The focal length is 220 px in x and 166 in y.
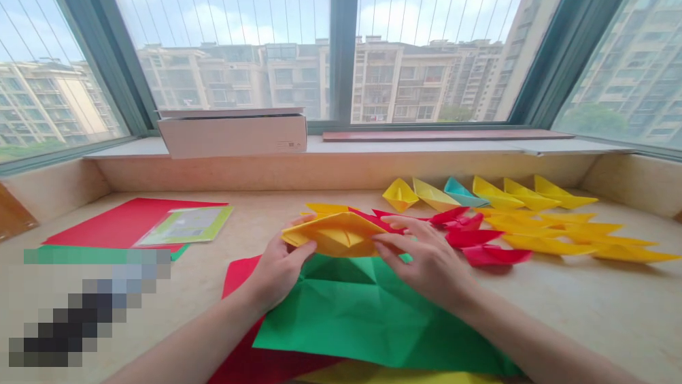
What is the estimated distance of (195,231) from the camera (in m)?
0.46

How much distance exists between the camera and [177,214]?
52.4 cm

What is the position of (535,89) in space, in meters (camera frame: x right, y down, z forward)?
(0.727, -0.515, 0.826)

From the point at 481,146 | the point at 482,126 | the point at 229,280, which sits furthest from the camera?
the point at 482,126

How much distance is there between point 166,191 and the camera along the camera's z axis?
0.63 m

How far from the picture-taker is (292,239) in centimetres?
30.4

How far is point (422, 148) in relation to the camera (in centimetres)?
68.9

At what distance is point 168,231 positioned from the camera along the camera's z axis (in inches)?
18.14

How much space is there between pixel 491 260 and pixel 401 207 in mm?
206

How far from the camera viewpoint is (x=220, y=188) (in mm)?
642

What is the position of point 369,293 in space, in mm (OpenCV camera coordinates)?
(37, 184, 338)

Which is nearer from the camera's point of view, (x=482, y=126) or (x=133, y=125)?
(x=133, y=125)

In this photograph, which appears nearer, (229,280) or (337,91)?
(229,280)

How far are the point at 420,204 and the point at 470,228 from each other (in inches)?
5.85

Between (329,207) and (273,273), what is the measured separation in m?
0.26

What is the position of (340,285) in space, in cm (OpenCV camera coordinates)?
(-0.4, 17.7, 34.2)

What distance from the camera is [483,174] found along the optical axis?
0.71m

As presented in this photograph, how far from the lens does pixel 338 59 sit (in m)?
0.65

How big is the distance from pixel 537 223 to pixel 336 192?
47.0 cm

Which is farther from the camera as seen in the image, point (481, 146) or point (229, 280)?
point (481, 146)

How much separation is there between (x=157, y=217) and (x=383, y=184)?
0.63 metres

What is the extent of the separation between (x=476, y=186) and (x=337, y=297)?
561mm

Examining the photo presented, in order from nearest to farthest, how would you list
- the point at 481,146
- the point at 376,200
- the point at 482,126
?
the point at 376,200 → the point at 481,146 → the point at 482,126
